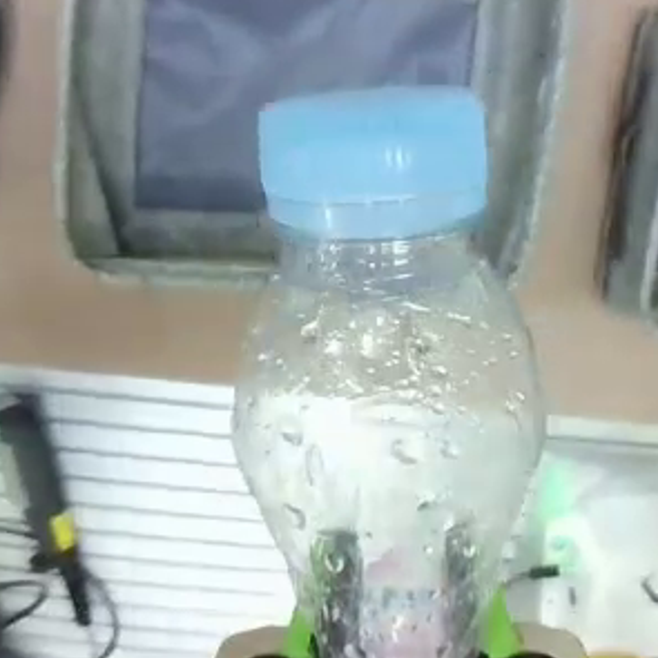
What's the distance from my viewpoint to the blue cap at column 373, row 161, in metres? About 0.094m.
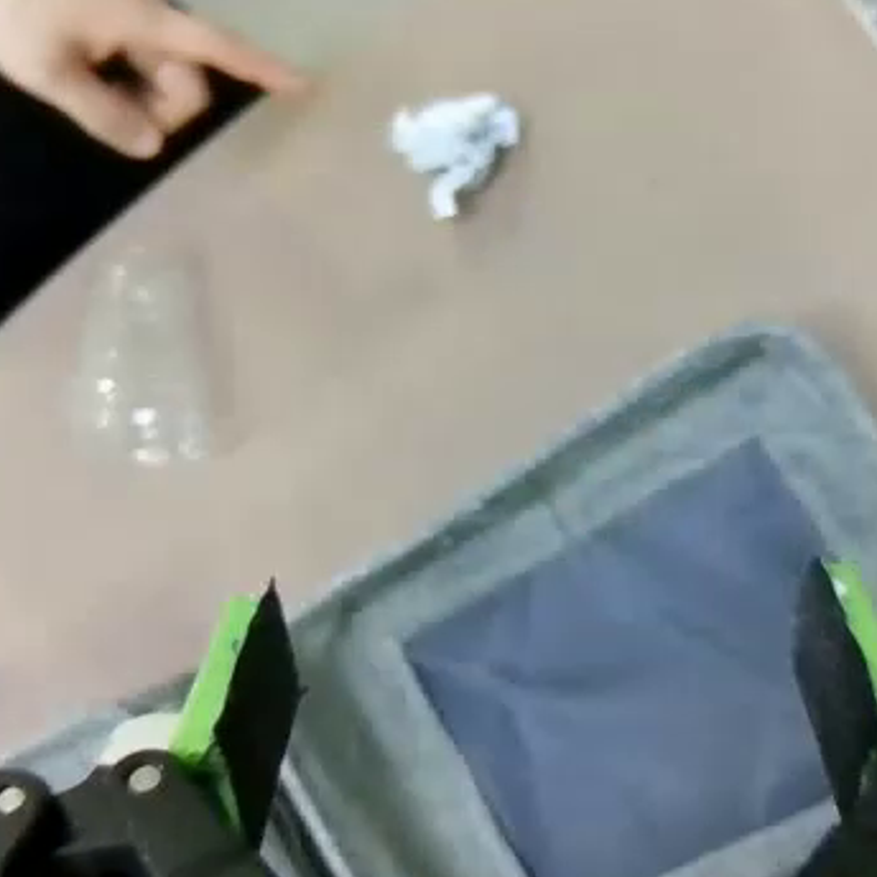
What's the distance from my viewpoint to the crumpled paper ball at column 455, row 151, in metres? About 0.446m.
